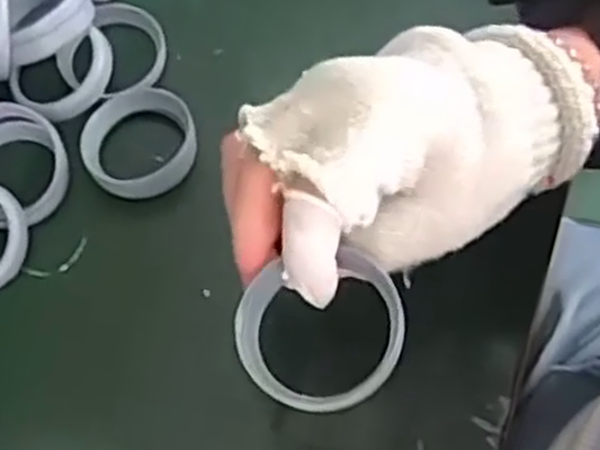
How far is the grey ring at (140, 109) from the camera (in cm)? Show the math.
Edge pixels: (78, 144), (197, 144)
True size ~ 6.1 cm
Size in the image = 197 - 78 = 119 px
Focal length ~ 850 px
Distance from the camera = focal length * true size / size in the image = 850 * 6.1 / 119 = 43.6 cm
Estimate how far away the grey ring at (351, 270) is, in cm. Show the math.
Edge pixels: (233, 331), (406, 331)
True size ~ 6.1 cm
Size in the image = 406 - 233 = 173 px
Distance from the camera = focal length * true size / size in the image = 850 * 6.1 / 173 = 30.0 cm
